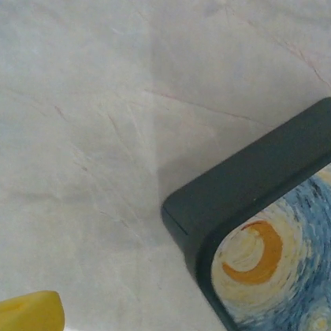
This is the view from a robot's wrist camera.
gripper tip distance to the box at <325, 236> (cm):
4.4
